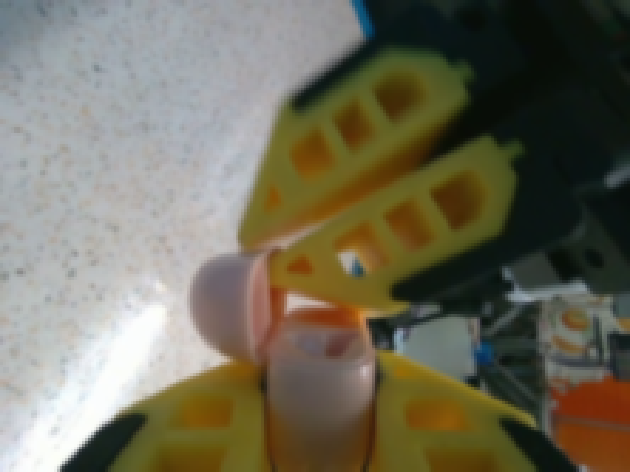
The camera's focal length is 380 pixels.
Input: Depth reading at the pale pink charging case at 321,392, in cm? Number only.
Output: 6.6
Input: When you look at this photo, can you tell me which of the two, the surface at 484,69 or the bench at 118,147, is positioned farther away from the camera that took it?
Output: bench at 118,147
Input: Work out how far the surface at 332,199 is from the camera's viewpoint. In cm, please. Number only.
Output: 8.8
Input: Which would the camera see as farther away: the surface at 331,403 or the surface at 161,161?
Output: surface at 161,161
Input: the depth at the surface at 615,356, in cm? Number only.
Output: 265.3
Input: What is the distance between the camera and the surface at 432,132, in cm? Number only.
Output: 8.2
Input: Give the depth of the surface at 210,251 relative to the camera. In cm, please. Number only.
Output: 25.8
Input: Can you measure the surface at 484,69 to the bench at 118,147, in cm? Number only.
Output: 19.5
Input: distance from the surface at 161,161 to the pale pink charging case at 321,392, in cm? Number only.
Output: 20.5
